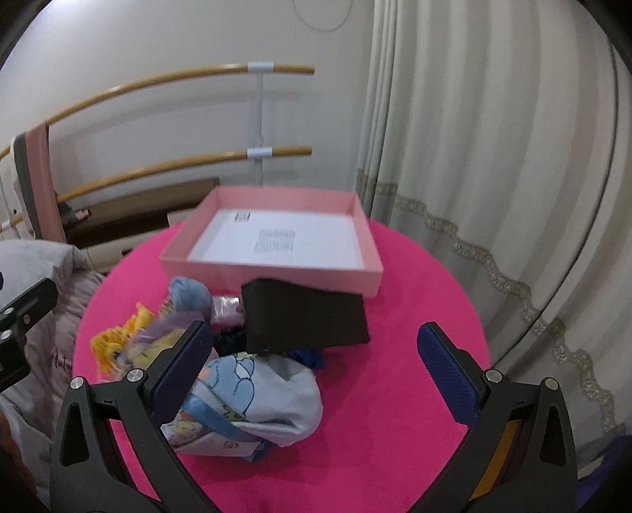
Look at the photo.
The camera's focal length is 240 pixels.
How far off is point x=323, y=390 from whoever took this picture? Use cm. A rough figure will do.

20 centimetres.

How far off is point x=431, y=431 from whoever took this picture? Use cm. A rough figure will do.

16 centimetres.

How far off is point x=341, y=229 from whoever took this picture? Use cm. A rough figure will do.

42 centimetres.

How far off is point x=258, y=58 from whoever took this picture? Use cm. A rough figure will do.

102 centimetres.

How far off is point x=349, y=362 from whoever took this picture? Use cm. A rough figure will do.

22 centimetres.

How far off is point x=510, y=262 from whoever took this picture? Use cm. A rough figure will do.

71 centimetres.

